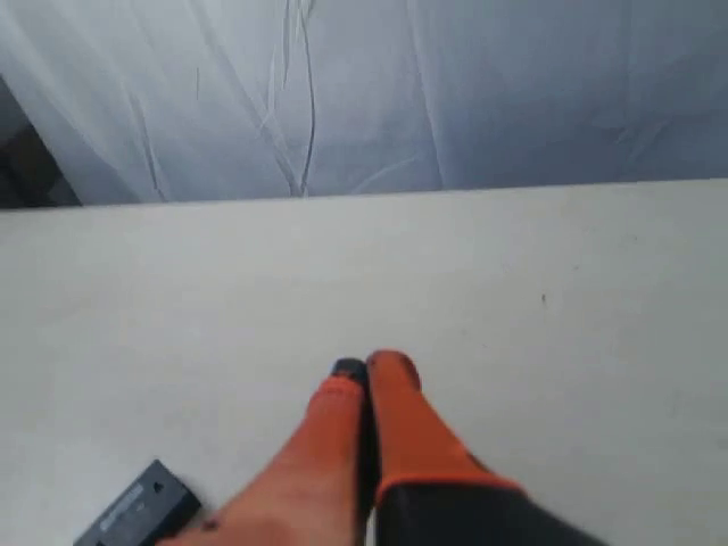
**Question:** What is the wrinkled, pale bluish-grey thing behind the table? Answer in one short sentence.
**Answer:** It looks like a hanging sheet of fabric or plastic.

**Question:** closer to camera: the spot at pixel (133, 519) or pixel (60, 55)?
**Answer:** spot at pixel (133, 519)

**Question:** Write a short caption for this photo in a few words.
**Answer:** Orange gripper above a pale tabletop

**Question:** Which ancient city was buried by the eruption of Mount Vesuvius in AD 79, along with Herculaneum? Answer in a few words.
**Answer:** Pompeii

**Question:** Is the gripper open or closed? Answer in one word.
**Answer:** Closed

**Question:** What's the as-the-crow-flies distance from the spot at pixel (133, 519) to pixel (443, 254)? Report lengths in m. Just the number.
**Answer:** 0.381

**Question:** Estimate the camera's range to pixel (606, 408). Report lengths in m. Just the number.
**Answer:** 0.436

